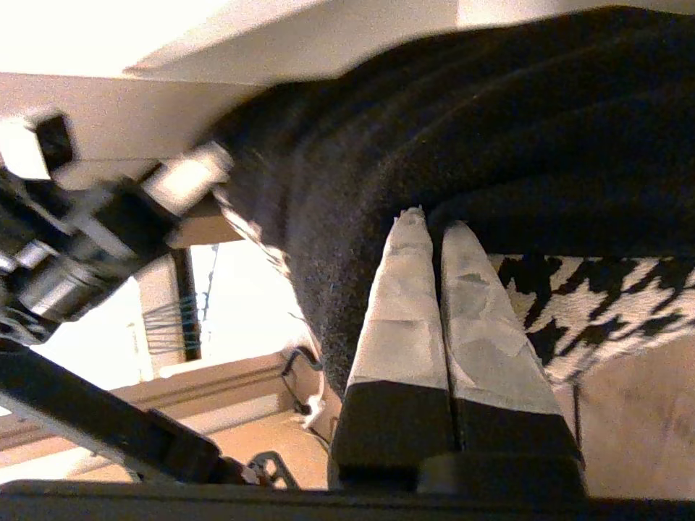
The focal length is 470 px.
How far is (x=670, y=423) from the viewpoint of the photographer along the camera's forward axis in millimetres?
519

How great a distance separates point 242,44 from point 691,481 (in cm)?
72.3

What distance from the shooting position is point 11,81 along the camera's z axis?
1.523 ft

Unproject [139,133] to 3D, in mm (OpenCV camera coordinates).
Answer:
(-230, -141, 531)

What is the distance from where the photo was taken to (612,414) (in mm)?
588

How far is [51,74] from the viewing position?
0.475m

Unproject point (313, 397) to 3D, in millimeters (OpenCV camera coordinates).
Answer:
(-78, 316, 1077)

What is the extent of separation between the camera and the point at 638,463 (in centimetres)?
56.3

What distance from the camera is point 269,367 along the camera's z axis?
1.147m

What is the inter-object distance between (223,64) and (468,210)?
48.2cm

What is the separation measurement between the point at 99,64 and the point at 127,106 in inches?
1.85

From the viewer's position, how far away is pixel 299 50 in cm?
55.8

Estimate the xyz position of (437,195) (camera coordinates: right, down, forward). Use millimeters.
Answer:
(28, -20, 141)

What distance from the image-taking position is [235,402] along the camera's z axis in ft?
3.689

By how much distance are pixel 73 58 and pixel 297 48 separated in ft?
0.763

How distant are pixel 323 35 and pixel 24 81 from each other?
0.313m

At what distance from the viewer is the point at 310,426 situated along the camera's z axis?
1.078 m
